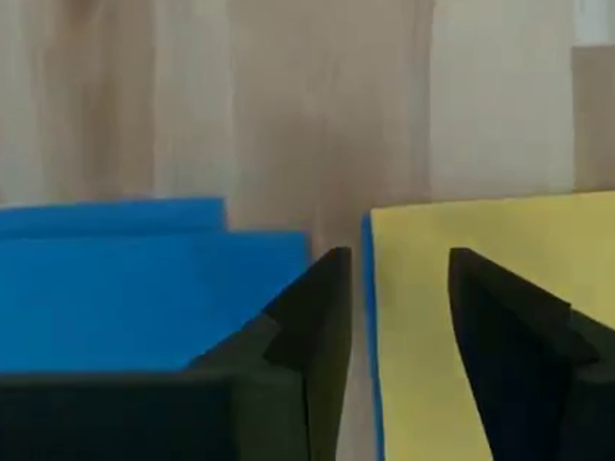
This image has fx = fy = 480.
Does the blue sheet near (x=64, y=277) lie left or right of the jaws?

left

